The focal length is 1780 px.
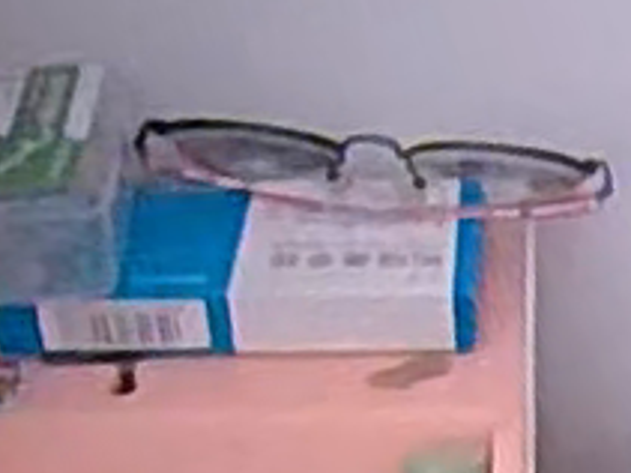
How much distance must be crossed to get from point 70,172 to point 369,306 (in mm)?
87

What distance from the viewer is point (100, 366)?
1.620 ft

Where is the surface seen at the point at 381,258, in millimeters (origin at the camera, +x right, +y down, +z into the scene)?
(18, 6, 491)

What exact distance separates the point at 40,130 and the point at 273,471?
113 millimetres

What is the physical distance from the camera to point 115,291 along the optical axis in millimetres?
489

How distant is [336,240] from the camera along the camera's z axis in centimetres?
49.4

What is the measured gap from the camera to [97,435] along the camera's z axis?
0.48 metres

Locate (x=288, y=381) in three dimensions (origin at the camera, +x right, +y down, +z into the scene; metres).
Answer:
(-0.007, 0.039, 0.484)

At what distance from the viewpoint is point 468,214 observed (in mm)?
510

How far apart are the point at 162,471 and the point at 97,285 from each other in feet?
0.18

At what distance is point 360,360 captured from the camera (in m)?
0.48

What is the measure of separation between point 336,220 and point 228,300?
4.2cm

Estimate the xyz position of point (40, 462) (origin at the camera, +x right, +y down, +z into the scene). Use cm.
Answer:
(-7.2, 6.0, 48.2)

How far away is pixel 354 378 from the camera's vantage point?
0.48 m

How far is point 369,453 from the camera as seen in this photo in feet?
1.53

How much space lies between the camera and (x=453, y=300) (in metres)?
0.48
